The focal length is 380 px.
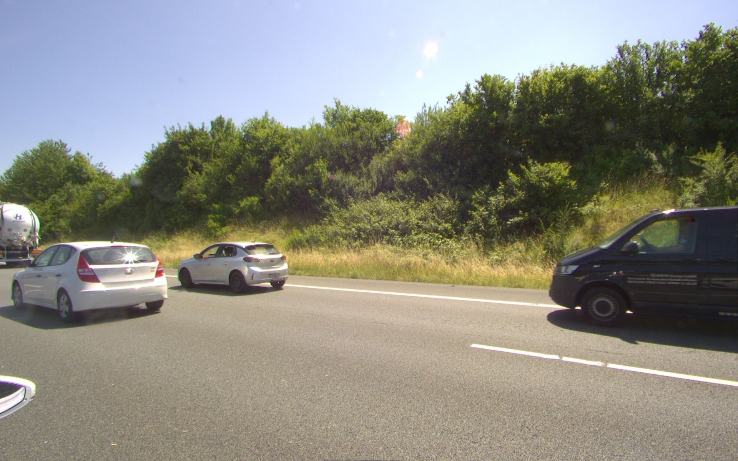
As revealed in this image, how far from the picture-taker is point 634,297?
6316 mm

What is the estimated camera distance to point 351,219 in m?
22.7

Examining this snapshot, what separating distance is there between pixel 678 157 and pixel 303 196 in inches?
871

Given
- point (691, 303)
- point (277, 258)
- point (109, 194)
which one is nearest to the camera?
point (691, 303)

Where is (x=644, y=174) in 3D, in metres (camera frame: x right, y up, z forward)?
(13.24, 2.93, 18.16)

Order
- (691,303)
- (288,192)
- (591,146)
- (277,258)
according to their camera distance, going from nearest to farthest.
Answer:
(691,303) → (277,258) → (591,146) → (288,192)

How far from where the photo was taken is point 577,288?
657cm

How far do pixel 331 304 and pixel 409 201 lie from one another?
14187mm

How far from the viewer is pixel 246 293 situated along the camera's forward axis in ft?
35.0

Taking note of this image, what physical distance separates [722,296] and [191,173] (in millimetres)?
36490

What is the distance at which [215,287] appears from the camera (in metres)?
12.2

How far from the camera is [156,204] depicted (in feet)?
117

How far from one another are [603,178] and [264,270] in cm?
1769

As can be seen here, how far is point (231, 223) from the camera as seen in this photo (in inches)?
1203

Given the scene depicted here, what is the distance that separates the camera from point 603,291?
6.36 metres

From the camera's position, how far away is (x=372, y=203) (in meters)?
23.5

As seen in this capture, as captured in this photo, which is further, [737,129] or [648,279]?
[737,129]

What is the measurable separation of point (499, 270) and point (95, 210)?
47687 mm

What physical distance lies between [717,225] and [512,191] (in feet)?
43.2

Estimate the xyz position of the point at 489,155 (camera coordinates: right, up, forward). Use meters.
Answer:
(6.95, 4.58, 21.82)

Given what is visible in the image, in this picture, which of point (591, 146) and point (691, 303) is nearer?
point (691, 303)

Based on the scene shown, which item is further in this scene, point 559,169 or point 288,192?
point 288,192

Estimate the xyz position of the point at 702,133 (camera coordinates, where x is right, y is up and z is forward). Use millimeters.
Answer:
(16458, 4968, 18636)
